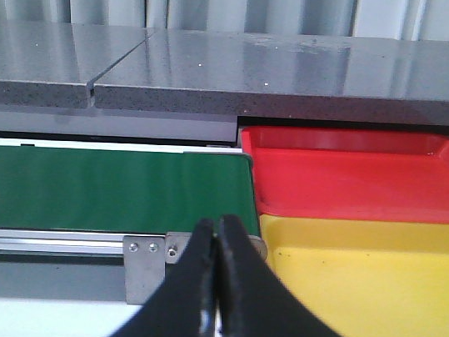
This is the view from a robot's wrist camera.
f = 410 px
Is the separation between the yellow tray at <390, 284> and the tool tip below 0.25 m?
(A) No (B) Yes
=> A
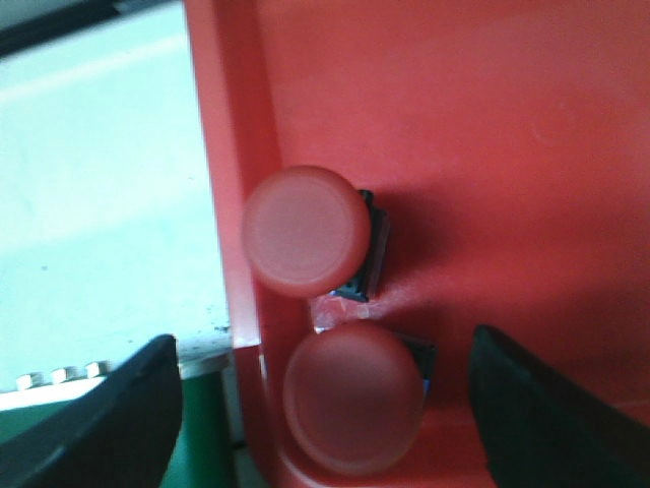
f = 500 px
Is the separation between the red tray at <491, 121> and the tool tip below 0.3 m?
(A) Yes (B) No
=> A
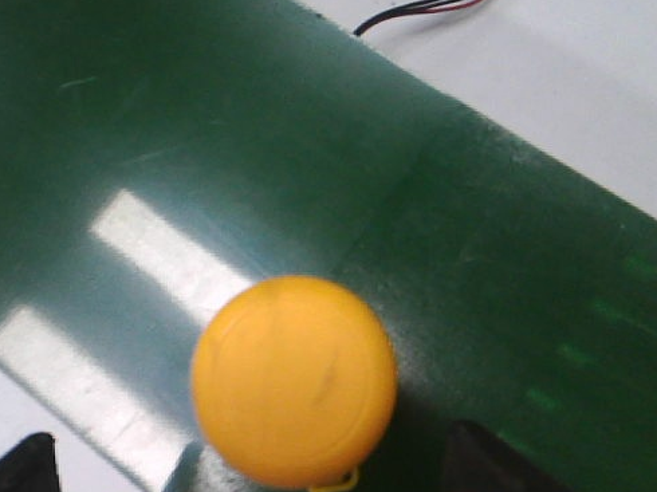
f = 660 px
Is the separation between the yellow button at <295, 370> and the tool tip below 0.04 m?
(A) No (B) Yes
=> B
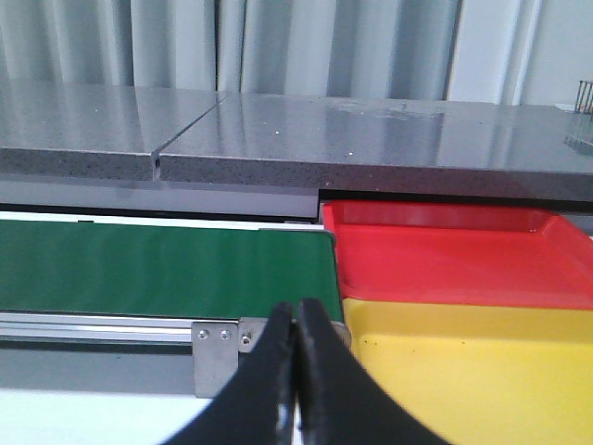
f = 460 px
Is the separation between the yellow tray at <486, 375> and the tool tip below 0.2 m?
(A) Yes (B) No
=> B
